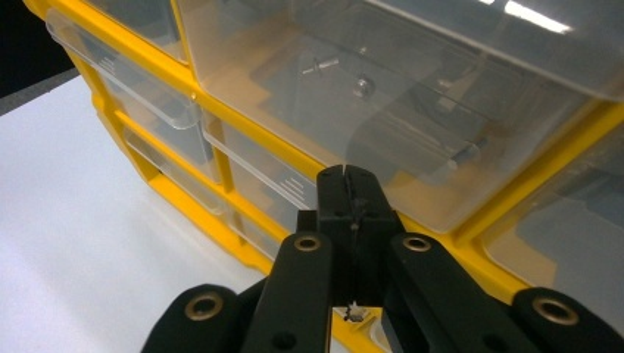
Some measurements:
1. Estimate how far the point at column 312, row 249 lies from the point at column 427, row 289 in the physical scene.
2.5 centimeters
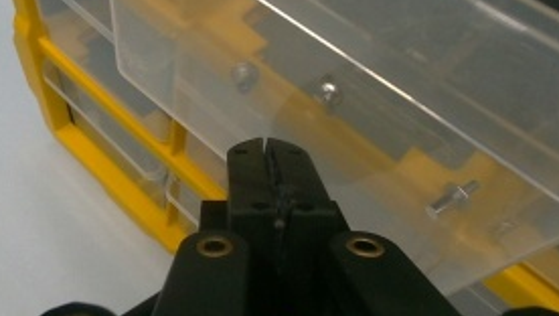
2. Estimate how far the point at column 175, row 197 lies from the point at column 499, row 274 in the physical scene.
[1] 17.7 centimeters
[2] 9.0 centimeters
1
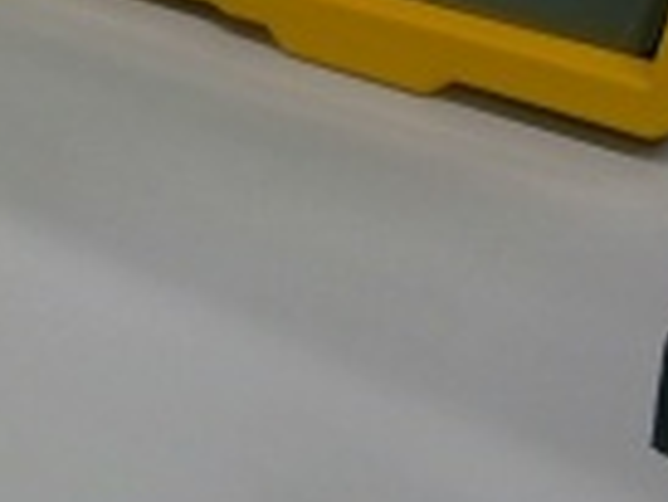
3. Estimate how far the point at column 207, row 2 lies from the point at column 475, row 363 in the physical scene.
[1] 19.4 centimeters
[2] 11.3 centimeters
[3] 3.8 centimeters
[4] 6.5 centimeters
1
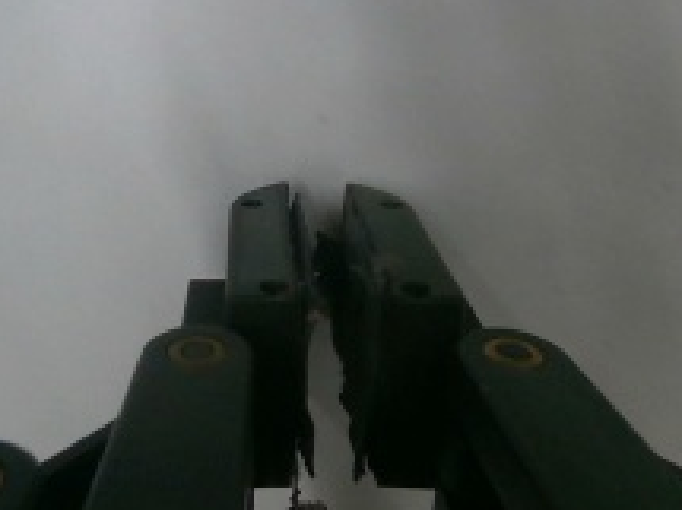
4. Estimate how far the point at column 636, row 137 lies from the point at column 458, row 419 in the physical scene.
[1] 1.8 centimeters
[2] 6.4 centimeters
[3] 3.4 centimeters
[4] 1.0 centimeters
2
